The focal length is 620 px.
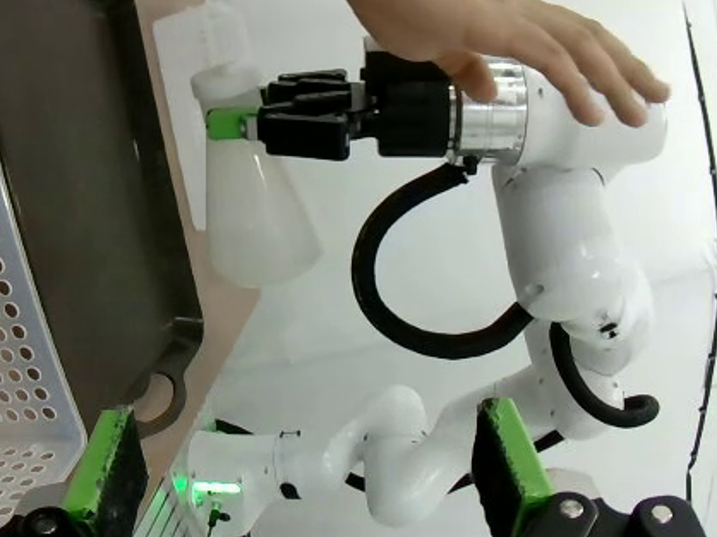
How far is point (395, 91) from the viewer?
430 mm

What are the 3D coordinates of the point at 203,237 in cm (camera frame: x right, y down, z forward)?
(-19.7, -3.9, 77.6)

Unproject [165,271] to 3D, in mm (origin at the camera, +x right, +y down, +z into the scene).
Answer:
(-200, 5, 627)

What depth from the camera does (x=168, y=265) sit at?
630mm

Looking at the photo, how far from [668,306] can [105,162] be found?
1.834 metres

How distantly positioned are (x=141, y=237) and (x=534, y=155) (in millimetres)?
366

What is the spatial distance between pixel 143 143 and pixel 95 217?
0.133 meters

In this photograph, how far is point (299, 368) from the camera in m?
1.948

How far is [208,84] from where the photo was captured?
1.416ft

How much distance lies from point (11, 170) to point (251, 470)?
0.801 m

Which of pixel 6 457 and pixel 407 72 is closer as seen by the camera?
pixel 6 457

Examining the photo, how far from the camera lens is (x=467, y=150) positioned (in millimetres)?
453

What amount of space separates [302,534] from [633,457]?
1.207 m

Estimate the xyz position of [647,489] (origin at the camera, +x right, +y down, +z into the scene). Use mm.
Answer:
(1112, 844, 2102)

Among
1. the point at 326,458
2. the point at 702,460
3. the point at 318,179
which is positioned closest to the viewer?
the point at 326,458

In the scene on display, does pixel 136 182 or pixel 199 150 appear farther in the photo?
pixel 199 150

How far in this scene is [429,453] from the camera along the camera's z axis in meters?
0.955

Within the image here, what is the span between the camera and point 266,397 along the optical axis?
6.536ft

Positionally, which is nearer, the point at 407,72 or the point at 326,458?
the point at 407,72

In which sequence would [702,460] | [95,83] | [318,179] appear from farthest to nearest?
1. [702,460]
2. [318,179]
3. [95,83]

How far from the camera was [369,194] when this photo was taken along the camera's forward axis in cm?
172.5

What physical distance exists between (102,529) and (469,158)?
41.5 cm

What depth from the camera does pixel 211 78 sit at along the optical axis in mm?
431
